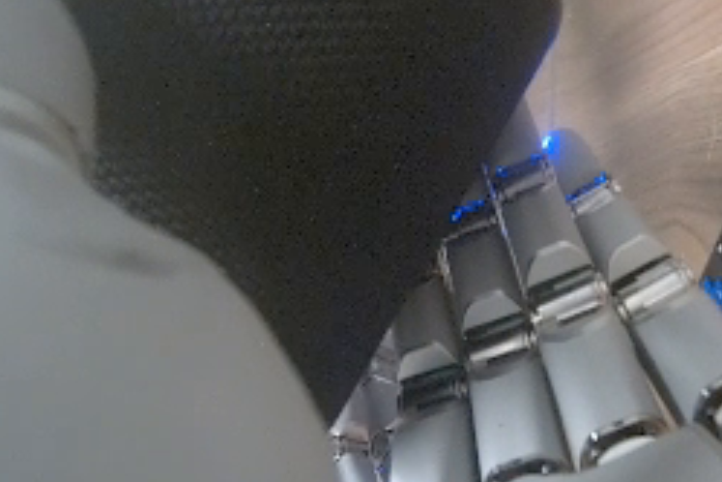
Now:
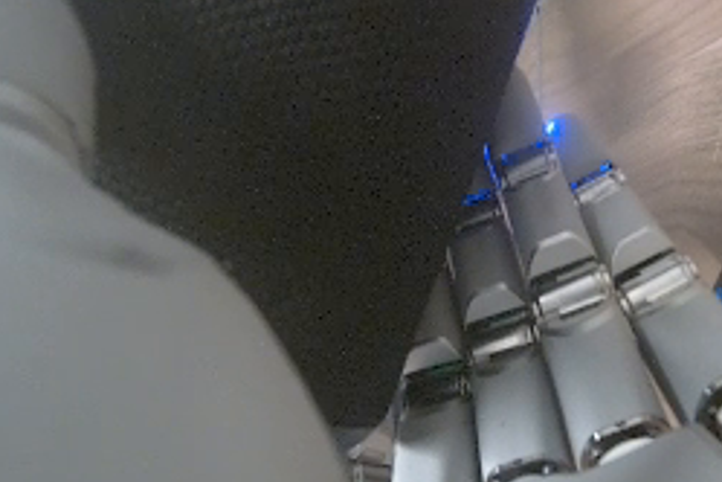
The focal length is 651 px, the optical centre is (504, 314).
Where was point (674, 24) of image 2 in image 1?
[674, 33]
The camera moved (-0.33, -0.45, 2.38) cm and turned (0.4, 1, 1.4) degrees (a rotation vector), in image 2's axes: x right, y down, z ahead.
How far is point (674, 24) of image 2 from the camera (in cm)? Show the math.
In image 1: (674, 33)
Lens distortion: small, but non-square pixels can throw off triangulation
Estimated depth ≈ 32.0 cm
